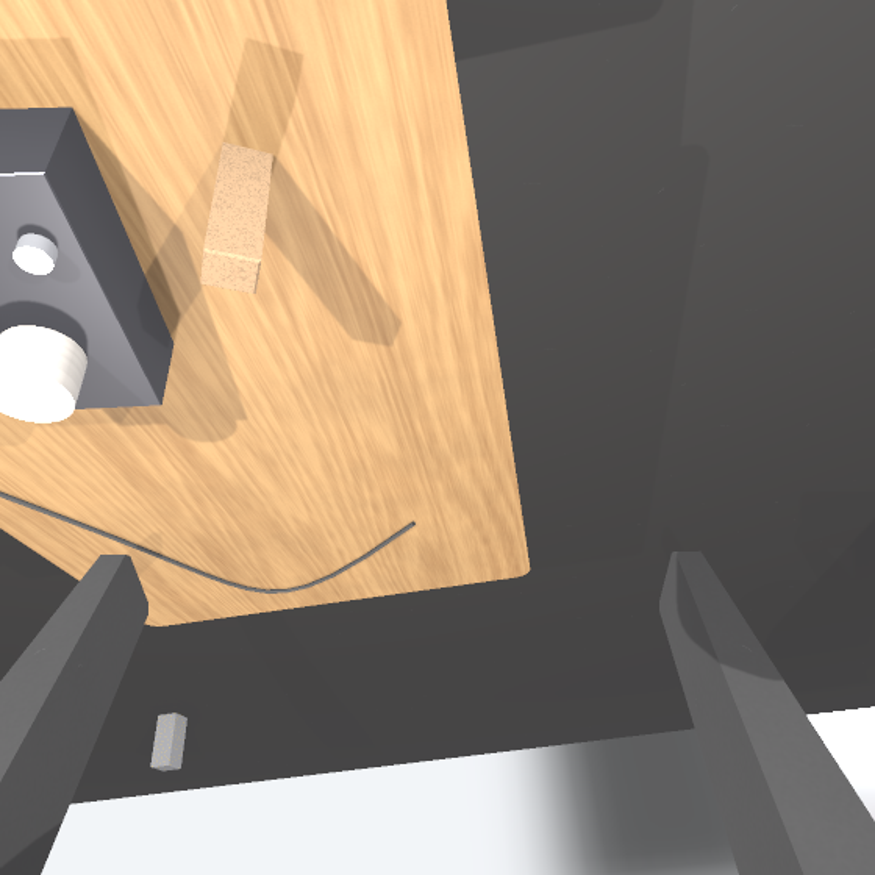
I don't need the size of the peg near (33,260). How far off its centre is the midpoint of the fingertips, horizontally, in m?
0.12 metres.
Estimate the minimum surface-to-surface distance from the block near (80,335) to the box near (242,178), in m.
0.04 metres.
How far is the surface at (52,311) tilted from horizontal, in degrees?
0°.
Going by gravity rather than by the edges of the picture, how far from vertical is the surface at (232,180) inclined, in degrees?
0°.
